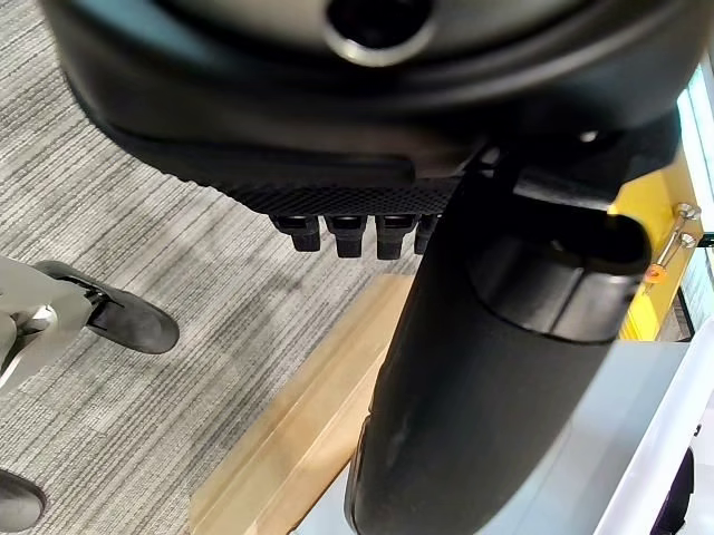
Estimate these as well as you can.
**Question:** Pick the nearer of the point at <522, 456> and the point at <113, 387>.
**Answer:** The point at <522, 456>.

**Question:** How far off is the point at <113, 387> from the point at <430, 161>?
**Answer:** 62.0 cm.

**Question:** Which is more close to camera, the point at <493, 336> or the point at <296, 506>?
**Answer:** The point at <493, 336>.

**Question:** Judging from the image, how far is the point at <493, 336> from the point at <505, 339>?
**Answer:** 0.2 cm.

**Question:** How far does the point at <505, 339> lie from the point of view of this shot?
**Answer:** 6.6 cm.

